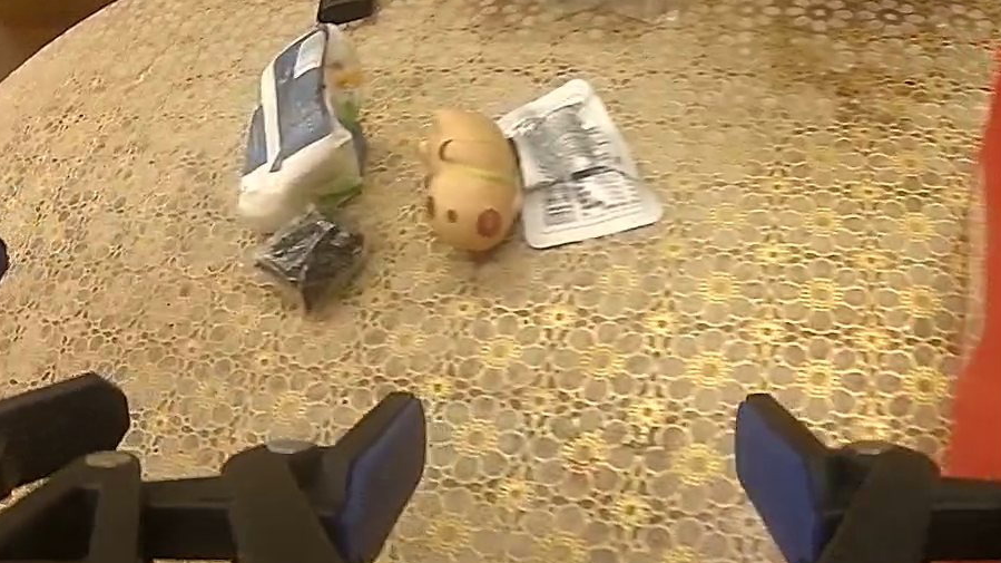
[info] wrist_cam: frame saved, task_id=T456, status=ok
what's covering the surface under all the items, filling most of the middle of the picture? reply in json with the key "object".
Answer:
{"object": "lace-patterned tablecloth"}
Looking at the picture, what's the actual width of the toy pig at <472, 192>? No need to be exact.
Answer:
Something like 5 cm.
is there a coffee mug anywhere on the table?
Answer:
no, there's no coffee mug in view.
How wide do my fingers need to spread to hold the small black packet at <314, 255>? No need to be exact.
Answer:
Best guess: 4 cm.
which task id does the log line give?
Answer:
the task id in the log is T456.
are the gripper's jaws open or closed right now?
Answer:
wide open
